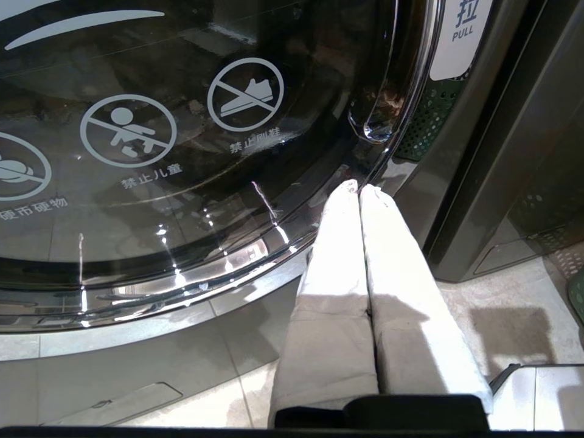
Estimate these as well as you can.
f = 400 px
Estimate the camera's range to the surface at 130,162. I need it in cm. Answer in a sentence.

The photo places the surface at 130,162 at a depth of 26.7 cm.

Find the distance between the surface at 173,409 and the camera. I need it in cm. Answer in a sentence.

The surface at 173,409 has a depth from the camera of 67.7 cm.

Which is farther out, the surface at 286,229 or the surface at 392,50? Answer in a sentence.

Between the surface at 286,229 and the surface at 392,50, the greater distance from the camera belongs to the surface at 286,229.

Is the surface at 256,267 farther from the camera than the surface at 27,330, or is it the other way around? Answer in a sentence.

Of the pair the surface at 256,267 and the surface at 27,330, the one farther out is the surface at 256,267.

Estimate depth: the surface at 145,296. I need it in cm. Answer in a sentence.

Relative to the camera, the surface at 145,296 sits at a depth of 38.0 cm.

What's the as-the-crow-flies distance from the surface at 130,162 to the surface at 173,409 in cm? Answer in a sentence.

A string stretched from the surface at 130,162 to the surface at 173,409 would measure 55.0 cm.

